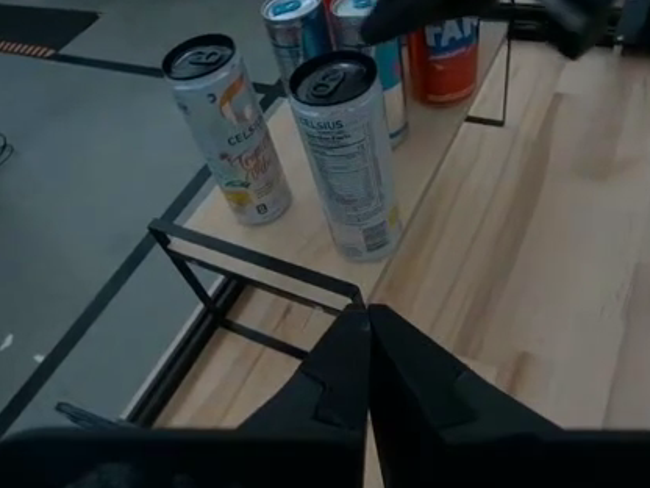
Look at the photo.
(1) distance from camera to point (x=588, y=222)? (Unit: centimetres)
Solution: 55.7 centimetres
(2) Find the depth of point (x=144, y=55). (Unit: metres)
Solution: 2.745 metres
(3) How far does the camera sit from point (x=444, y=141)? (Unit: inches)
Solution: 18.5 inches
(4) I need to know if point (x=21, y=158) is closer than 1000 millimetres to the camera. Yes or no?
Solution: no
